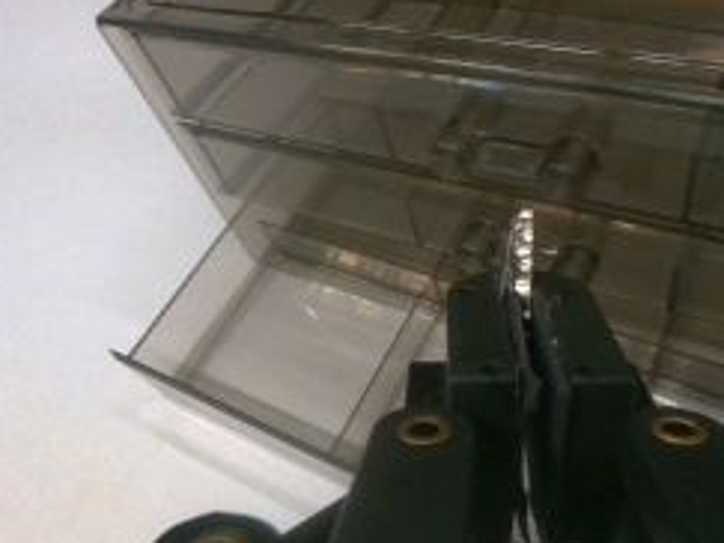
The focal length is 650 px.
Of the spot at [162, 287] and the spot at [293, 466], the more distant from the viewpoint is the spot at [162, 287].
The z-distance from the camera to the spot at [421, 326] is 22 cm.
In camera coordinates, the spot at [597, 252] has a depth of 15 cm.
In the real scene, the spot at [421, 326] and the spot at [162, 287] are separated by 11 cm, point to point.
